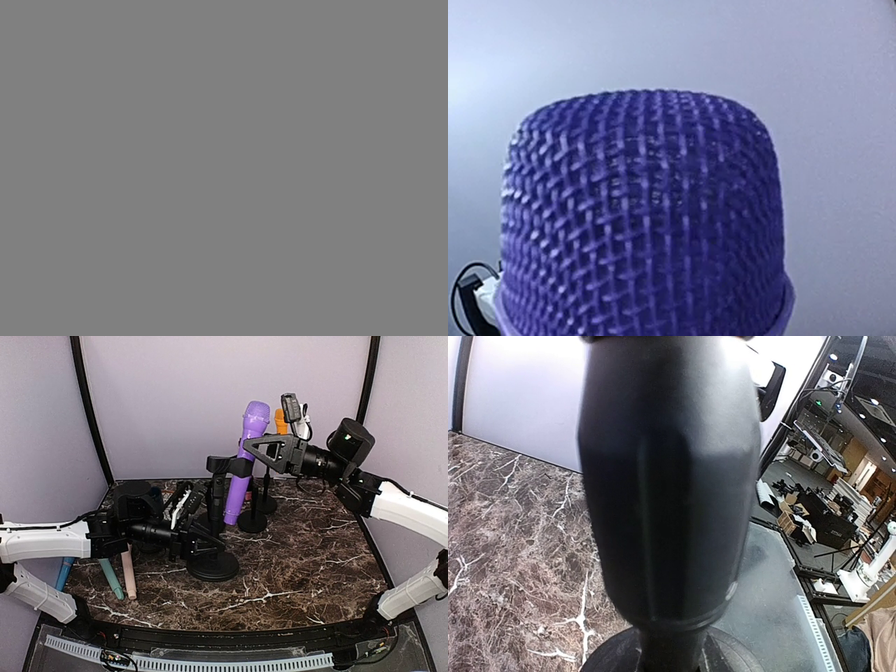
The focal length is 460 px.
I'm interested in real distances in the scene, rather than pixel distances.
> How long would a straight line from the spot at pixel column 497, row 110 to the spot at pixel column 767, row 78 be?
44.0 centimetres.
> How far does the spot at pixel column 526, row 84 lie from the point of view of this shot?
70.4 centimetres.
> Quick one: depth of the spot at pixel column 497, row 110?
70.3 centimetres.
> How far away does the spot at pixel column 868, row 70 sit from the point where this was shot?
75.7 centimetres.
